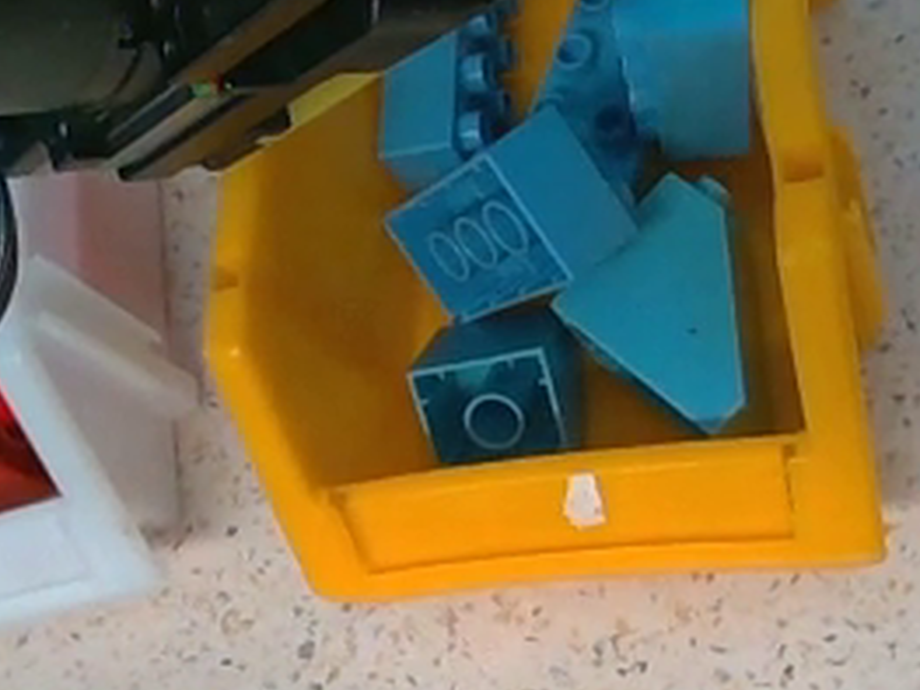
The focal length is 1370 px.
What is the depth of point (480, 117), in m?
0.318
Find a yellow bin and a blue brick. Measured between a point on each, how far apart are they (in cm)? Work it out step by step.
Yellow bin: pixel (320, 316), depth ≈ 30.5 cm
Blue brick: pixel (529, 215), depth ≈ 28.0 cm
Offset across the image ≈ 4.8 cm
Depth offset = 30.5 − 28.0 = 2.5 cm
Total distance = √(offset across the image² + depth offset²) = √(4.8² + 2.5²) = 5.4 cm
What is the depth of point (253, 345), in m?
0.279
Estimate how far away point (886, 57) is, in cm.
31.7
